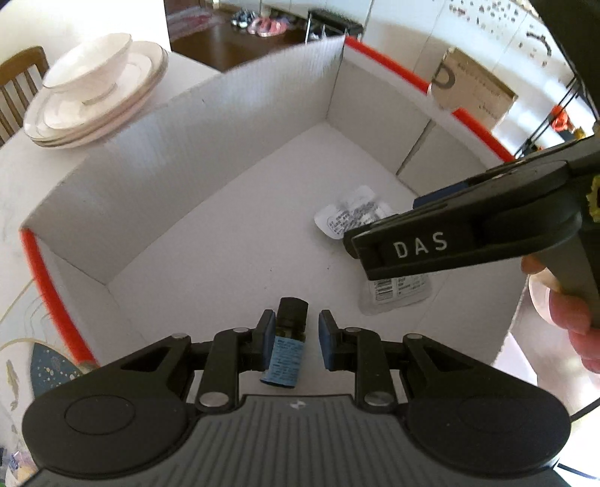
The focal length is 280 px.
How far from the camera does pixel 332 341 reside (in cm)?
10.2

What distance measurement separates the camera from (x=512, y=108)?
1.066m

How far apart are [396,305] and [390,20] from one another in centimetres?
165.7

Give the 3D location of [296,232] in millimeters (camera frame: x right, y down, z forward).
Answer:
(-11, -17, 242)

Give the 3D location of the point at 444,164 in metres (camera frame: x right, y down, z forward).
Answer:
(0.121, -0.078, 0.218)

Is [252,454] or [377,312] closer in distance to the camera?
[252,454]

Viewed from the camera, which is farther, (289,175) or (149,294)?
(289,175)

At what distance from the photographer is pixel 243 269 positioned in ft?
0.728

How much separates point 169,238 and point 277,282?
0.101m

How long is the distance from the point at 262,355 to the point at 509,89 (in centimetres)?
163.7

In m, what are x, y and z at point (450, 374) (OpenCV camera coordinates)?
(0.039, 0.033, 0.064)

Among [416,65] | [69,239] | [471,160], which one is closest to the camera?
[69,239]

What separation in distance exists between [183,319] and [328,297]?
0.388ft

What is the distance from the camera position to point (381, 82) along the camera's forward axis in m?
0.202

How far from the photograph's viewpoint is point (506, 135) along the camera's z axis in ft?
3.978

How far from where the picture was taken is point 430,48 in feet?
3.662

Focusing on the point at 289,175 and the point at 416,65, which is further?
the point at 416,65

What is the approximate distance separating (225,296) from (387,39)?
170.0cm

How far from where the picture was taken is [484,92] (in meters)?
1.024

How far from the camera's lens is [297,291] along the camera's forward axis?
0.736 ft

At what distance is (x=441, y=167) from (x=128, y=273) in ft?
0.952

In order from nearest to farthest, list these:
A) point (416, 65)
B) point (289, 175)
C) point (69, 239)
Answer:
point (69, 239), point (289, 175), point (416, 65)

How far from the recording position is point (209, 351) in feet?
0.291
